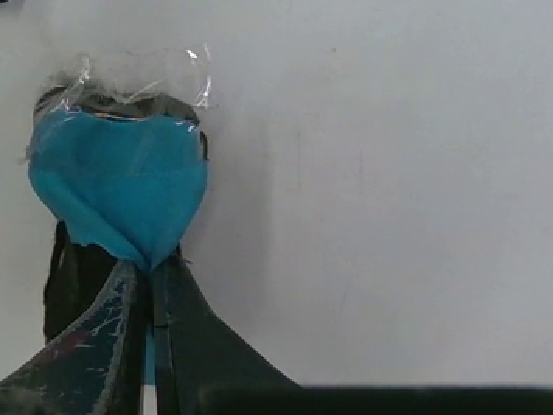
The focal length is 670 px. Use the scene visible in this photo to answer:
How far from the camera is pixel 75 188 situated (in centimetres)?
12.4

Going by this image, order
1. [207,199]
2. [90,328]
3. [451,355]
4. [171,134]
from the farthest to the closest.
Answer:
[451,355]
[207,199]
[171,134]
[90,328]

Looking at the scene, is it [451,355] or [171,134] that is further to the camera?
[451,355]

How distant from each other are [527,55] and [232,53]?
57mm

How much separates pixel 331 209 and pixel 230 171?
0.082 feet

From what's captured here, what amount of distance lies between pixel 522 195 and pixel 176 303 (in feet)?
0.28

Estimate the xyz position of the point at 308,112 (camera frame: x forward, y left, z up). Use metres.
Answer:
(0.143, -0.006, 0.020)

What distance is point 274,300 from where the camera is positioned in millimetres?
171

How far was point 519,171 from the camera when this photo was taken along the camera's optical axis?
5.94 inches

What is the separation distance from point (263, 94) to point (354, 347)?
75 mm

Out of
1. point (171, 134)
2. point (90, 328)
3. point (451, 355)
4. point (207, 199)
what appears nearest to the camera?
point (90, 328)

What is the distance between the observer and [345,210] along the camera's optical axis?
157 mm

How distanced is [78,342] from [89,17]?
0.217ft

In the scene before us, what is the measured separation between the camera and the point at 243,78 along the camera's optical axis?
13.7cm

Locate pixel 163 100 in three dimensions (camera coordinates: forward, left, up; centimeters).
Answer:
(13.1, 2.3, 2.1)

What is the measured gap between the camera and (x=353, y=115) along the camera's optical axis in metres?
0.14

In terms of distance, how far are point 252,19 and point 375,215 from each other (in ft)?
0.18

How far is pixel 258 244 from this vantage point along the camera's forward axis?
0.531ft

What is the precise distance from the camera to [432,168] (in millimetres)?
151

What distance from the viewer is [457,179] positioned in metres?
0.15

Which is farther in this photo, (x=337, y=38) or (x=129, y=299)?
(x=337, y=38)

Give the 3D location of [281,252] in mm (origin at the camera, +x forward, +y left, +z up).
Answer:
(164, -1, -11)

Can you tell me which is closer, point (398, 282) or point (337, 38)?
point (337, 38)
